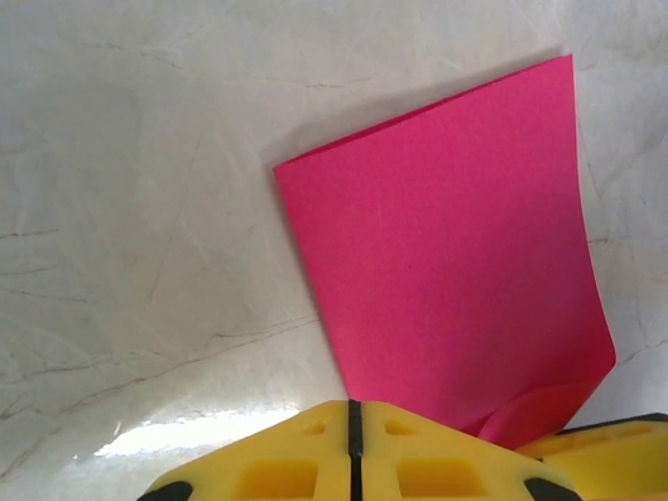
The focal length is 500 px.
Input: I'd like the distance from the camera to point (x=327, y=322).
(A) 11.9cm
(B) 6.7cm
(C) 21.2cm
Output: (A) 11.9cm
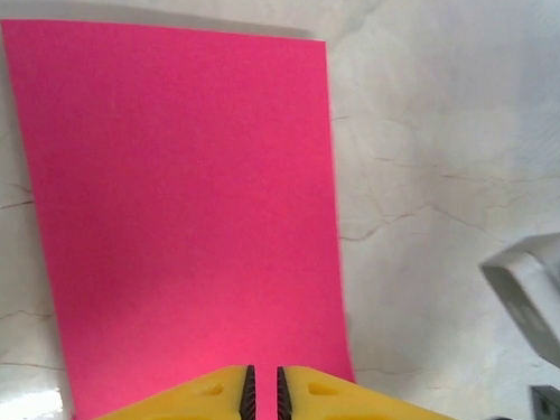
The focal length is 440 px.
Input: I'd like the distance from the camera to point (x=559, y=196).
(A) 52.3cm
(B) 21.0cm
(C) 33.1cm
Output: (C) 33.1cm
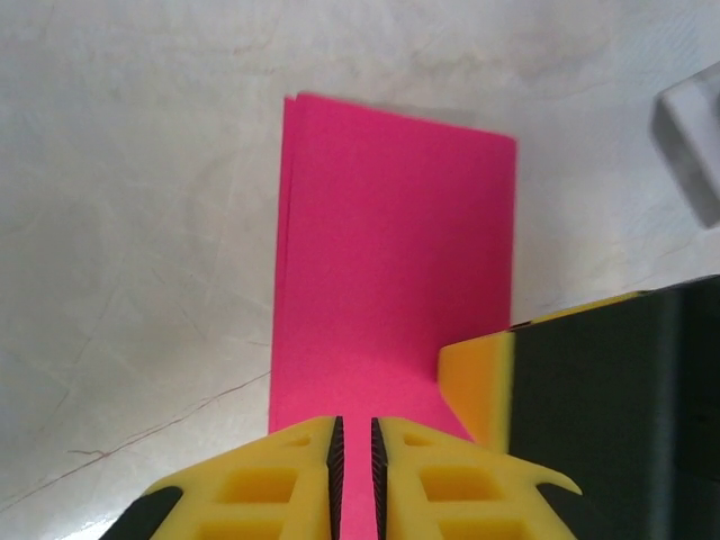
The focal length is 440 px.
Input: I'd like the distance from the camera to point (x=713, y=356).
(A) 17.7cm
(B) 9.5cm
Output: (B) 9.5cm
